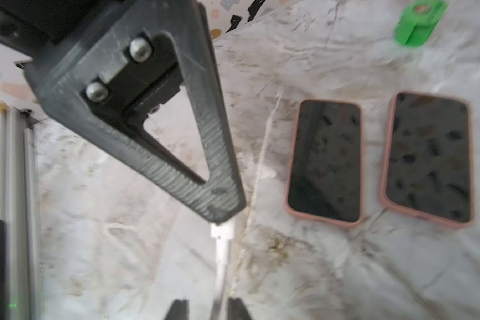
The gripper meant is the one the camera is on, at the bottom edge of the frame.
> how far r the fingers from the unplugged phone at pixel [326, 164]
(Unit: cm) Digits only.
21.8
